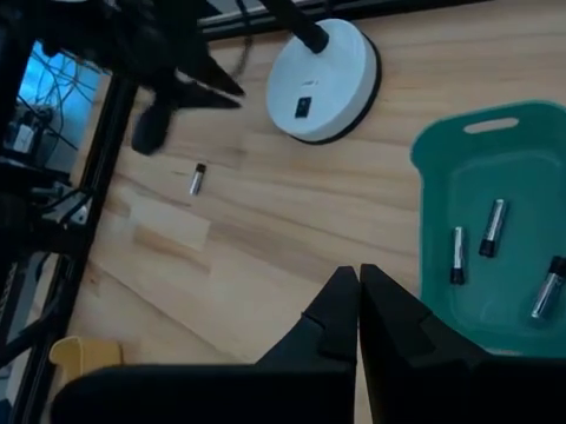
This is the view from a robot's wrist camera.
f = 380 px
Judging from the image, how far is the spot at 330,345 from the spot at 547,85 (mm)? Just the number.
301

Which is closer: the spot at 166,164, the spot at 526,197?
spot at 526,197

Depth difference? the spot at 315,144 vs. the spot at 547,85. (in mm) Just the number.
136

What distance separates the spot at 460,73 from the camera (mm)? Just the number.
313

